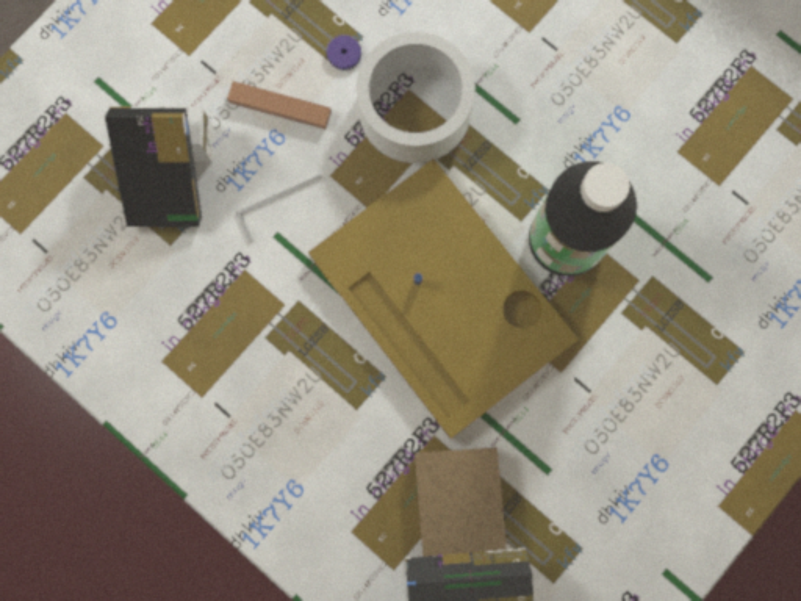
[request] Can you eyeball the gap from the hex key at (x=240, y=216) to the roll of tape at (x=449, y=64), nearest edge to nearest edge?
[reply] 5 centimetres
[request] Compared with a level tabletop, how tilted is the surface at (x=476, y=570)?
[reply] 65 deg
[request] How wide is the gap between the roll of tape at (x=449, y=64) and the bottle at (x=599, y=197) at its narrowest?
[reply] 9 centimetres
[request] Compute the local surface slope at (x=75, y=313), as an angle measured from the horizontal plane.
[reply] 0 deg
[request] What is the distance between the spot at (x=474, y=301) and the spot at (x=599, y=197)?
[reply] 18 centimetres
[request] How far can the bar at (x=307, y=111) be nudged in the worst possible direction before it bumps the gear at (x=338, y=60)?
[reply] 4 centimetres
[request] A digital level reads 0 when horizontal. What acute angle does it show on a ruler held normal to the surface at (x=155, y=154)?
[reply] 45 deg
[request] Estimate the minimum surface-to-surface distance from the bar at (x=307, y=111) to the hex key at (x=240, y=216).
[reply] 4 centimetres
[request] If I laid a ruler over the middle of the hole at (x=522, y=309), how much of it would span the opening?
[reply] 3 centimetres
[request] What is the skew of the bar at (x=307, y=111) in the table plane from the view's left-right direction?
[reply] 16 deg
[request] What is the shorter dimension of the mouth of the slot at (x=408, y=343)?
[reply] 2 centimetres
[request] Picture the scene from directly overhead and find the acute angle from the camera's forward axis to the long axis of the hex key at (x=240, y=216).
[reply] 68 deg
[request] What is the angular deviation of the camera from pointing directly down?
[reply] 9 deg
